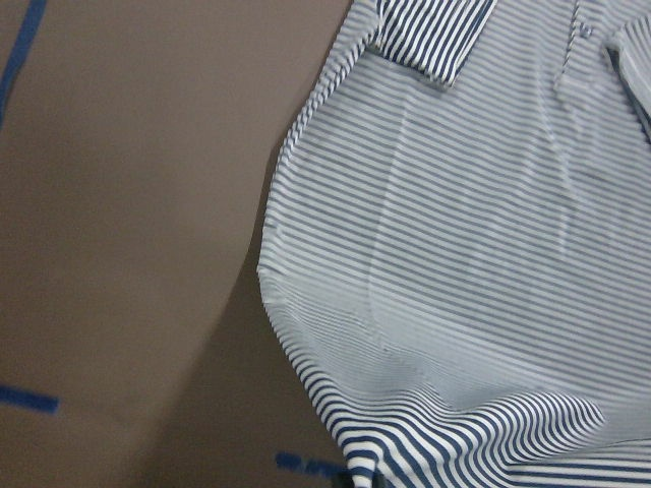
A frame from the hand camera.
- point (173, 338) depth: 0.318 m
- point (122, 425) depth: 0.309 m
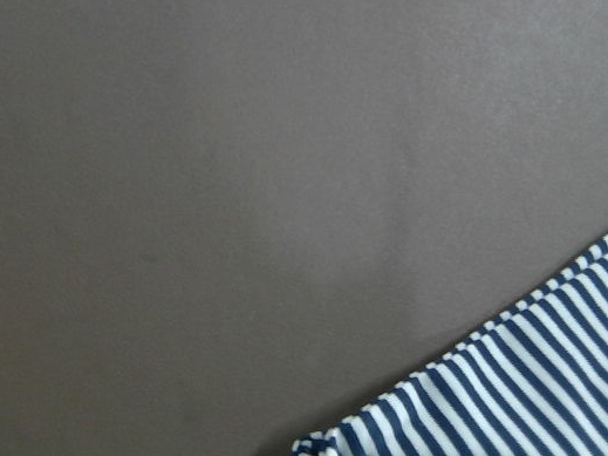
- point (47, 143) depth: 0.148 m
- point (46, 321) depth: 0.148 m
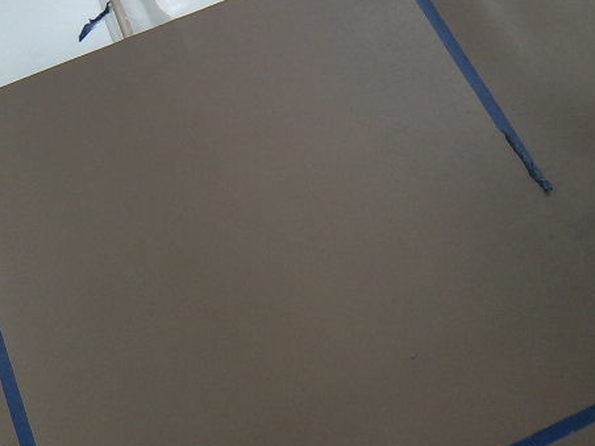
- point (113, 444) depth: 0.392 m
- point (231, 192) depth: 0.455 m
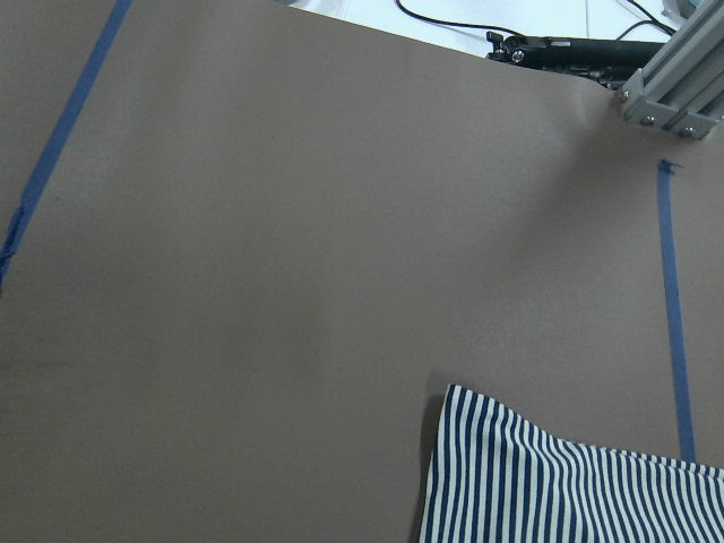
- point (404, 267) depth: 0.321 m
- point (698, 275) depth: 0.356 m
